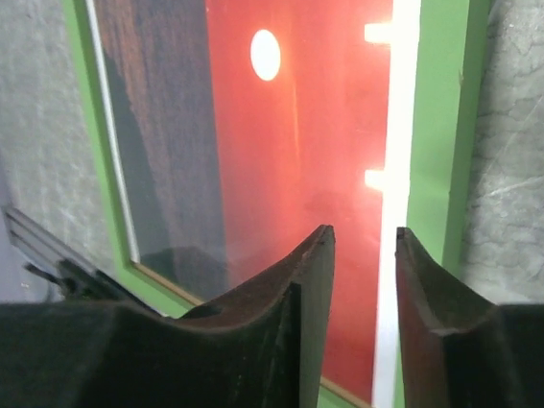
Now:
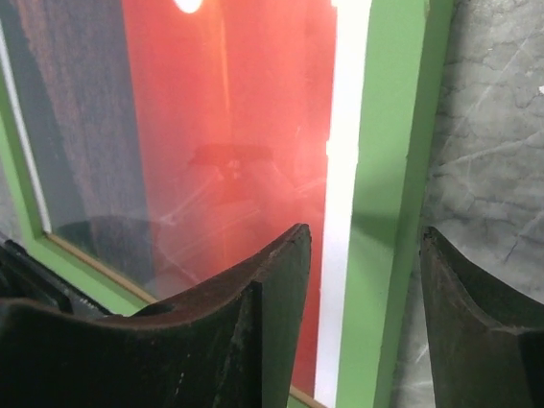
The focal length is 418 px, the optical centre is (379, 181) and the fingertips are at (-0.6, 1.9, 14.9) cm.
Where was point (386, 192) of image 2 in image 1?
[433, 221]
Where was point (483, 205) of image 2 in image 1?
[514, 231]
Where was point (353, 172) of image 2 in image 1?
[405, 204]
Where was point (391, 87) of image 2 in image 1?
[435, 137]
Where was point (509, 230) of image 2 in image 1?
[538, 251]
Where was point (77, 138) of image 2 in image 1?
[166, 182]
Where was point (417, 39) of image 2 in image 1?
[455, 100]
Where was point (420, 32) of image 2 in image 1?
[457, 93]
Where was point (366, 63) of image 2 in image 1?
[414, 118]
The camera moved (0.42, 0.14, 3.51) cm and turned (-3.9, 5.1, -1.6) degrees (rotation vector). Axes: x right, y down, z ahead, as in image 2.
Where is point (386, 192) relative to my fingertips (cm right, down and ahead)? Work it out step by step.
In image 1: (433, 221)
Lens distortion: small
Corrected for the turn = (433, 221) rotated by (3.9, -5.1, 1.6) degrees = (395, 193)
Disparity in x = 395 − 386 = 9 px, too small to triangulate
Depth ≈ 15.4 cm
Right of the camera = (x − centre x) × depth / focal length = (386 − 379) × 15.4 / 418 = 0.3 cm
Down from the camera = (y − centre y) × depth / focal length = (192 − 181) × 15.4 / 418 = 0.4 cm
Offset = (right, down, depth) − fingertips = (0.3, 0.4, 15.4) − (-0.6, 1.9, 14.9) = (0.9, -1.5, 0.5) cm
Between the fingers? maybe
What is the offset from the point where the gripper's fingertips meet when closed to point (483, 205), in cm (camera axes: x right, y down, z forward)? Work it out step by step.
In image 1: (514, 231)
Lens distortion: small, but the point shifts too little to triangulate reliably
Depth ≈ 15.2 cm
Right of the camera = (x − centre x) × depth / focal length = (483 − 379) × 15.2 / 418 = 3.8 cm
Down from the camera = (y − centre y) × depth / focal length = (205 − 181) × 15.2 / 418 = 0.9 cm
Offset = (right, down, depth) − fingertips = (3.8, 0.9, 15.2) − (-0.6, 1.9, 14.9) = (4.4, -1.0, 0.3) cm
Between the fingers? maybe
